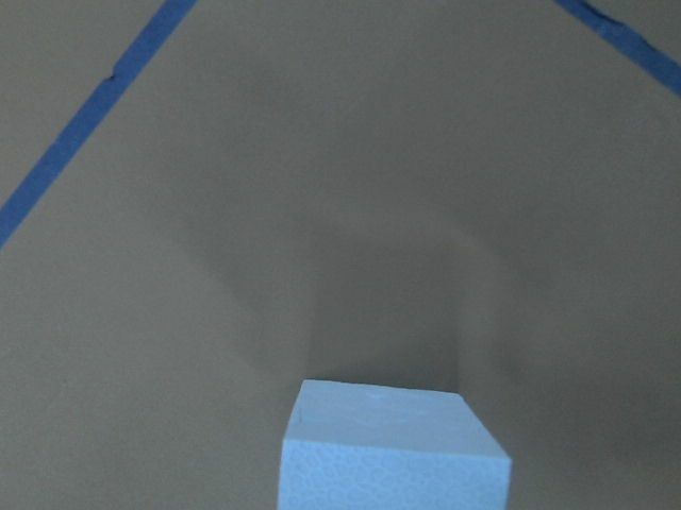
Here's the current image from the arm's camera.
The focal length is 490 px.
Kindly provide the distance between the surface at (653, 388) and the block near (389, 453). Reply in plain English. Best guess: 12.8cm.
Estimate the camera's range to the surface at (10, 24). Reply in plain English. Around 19.9cm.
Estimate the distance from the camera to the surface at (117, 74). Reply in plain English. Depth: 19.7cm.
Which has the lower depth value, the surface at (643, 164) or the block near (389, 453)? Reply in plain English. The nearer one is the block near (389, 453).
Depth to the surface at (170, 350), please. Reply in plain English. The camera is 19.7cm from the surface at (170, 350).
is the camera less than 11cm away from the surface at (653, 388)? no
